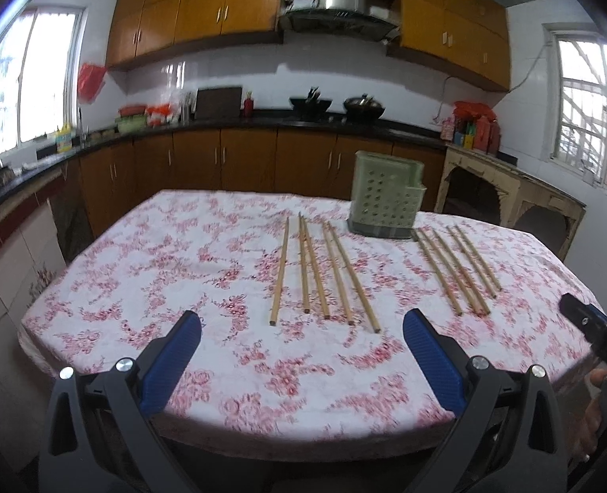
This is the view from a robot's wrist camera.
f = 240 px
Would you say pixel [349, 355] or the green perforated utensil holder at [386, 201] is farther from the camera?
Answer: The green perforated utensil holder at [386, 201]
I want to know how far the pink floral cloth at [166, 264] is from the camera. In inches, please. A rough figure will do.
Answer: 13 in
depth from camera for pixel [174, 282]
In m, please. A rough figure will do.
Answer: 0.30 m
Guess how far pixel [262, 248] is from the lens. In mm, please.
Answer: 388 mm
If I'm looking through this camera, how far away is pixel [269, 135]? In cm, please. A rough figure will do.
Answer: 145 cm
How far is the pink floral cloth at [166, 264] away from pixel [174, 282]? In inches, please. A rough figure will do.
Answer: 2 in
